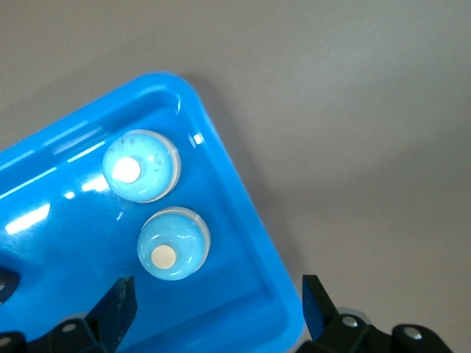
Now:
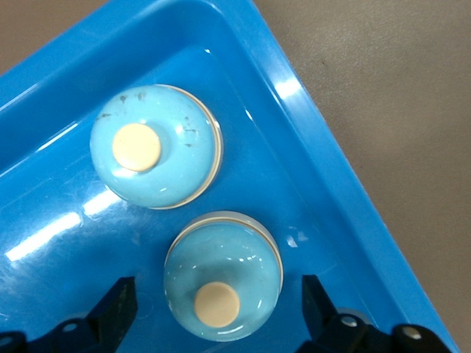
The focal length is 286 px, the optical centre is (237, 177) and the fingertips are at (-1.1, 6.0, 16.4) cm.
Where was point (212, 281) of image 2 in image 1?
[163, 244]
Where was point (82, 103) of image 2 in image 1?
[98, 135]
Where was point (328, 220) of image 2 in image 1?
[234, 217]
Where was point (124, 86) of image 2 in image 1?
[124, 127]
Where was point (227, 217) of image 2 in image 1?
[178, 210]
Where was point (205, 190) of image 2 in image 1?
[168, 193]
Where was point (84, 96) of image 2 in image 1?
[100, 132]
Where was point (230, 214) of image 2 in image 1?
[181, 208]
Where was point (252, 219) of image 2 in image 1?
[194, 212]
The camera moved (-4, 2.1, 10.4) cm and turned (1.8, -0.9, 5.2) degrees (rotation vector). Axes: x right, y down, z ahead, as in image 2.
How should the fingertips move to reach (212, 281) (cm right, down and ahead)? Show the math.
Same point in image 1: (163, 244)
Lens distortion: small
Corrected for the turn = (163, 244) rotated by (-1.8, 0.9, -5.2) degrees = (174, 260)
Shift in x = 174 - 212 = -38 px
Pixels from centre = 174 - 237 = -63 px
Depth = (focal length * move right - pixels from centre * move ahead) / shift = (286 * (-4) - (-63) * 10.4) / (-38) = (-1144 - (-655.2)) / (-38) = -488.8 / (-38) = 12.9 cm
Right of the camera = (x - centre x) * depth / focal length = (212 - 237) * 12.9 / 286 = -1.1 cm
Down from the camera = (y - centre y) * depth / focal length = (281 - 177) * 12.9 / 286 = 4.7 cm
From the fingertips = (right, down, depth) - fingertips = (-1.1, 4.7, 12.9) - (-1.1, 6.0, 16.4) = (0.0, -1.3, -3.5) cm
Between the fingers? maybe
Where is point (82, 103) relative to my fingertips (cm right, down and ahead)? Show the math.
Same point in image 1: (98, 135)
Lens distortion: small
Corrected for the turn = (98, 135) rotated by (-1.8, 0.9, -5.2) degrees = (101, 157)
Shift in y = 157 - 103 = 54 px
Pixels from centre = 157 - 177 = -20 px
Depth = (focal length * move down - pixels from centre * move ahead) / shift = (286 * 2.1 - (-20) * 10.4) / 54 = (600.6 - (-208)) / 54 = 808.6 / 54 = 15.0 cm
Right of the camera = (x - centre x) * depth / focal length = (82 - 237) * 15.0 / 286 = -8.1 cm
Down from the camera = (y - centre y) * depth / focal length = (103 - 177) * 15.0 / 286 = -3.9 cm
From the fingertips = (right, down, depth) - fingertips = (-8.1, -3.9, 15.0) - (-1.1, 6.0, 16.4) = (-7.0, -9.9, -1.4) cm
Between the fingers? no
